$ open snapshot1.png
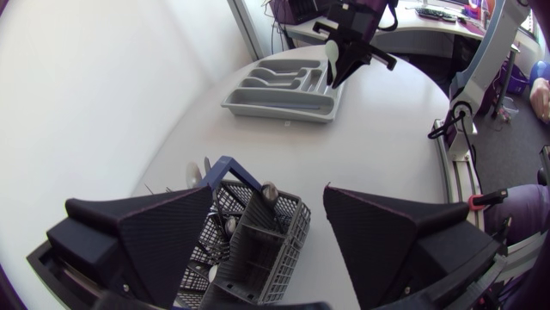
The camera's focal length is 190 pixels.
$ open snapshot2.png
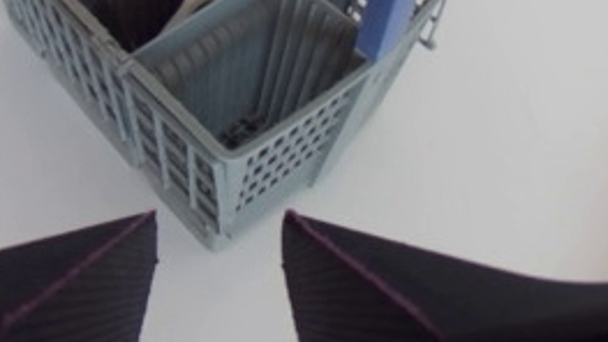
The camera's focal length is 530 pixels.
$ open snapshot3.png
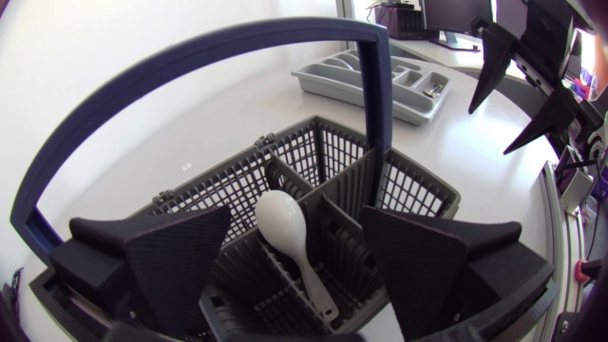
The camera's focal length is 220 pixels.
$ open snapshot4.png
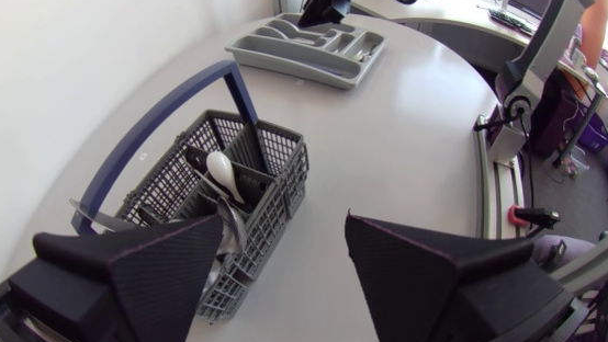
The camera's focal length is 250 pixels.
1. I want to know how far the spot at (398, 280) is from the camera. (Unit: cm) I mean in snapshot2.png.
I'd estimate 6.6 centimeters.
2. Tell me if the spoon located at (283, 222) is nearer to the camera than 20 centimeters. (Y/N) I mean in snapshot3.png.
Y.
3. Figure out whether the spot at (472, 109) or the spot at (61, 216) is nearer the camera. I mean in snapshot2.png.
The spot at (61, 216) is closer to the camera.
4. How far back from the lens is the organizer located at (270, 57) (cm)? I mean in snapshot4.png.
Maybe 51.8 centimeters.
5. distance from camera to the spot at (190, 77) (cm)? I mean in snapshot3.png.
Around 58.9 centimeters.
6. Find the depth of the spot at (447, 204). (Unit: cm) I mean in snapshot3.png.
The depth is 11.1 centimeters.
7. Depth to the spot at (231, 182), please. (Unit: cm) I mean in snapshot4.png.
26.0 centimeters.
